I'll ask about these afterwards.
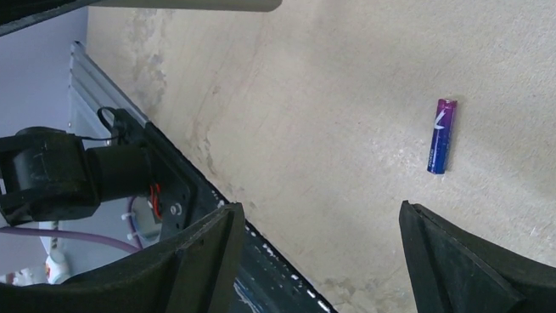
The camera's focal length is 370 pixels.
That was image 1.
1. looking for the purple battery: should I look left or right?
Right
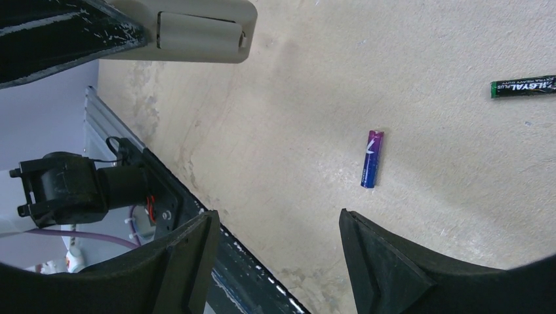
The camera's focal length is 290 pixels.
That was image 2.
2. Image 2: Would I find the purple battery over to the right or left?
Right
